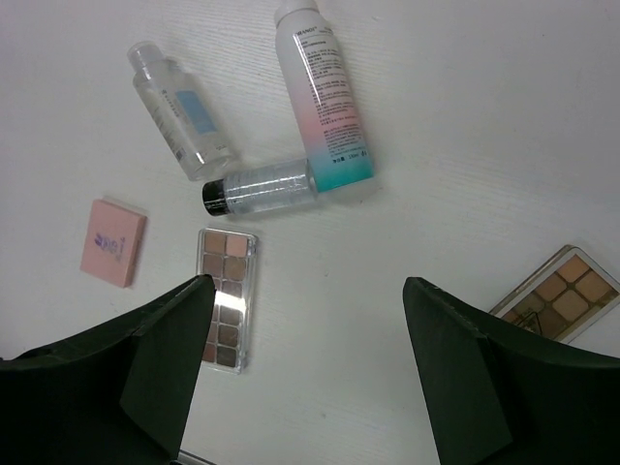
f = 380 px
Prompt: Can you estimate how wide the pink compact located at (113,242) actually is?
Response: ~5.7 cm.

Prompt: Ranking the pink-and-blue tube located at (322,96) and the pink compact located at (113,242) by distance from the camera, which comes out farther?
Response: The pink compact.

